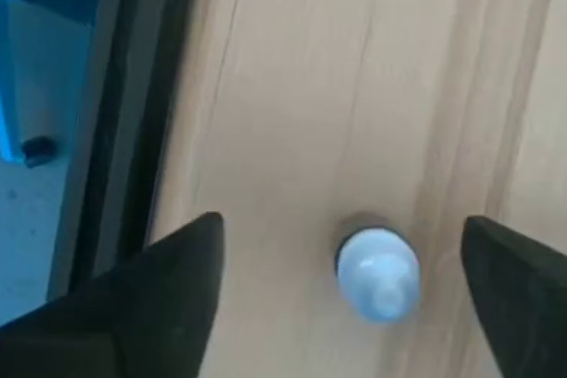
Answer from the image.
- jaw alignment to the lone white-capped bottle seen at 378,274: 7mm right; 5mm down
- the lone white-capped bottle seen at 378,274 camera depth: 106mm
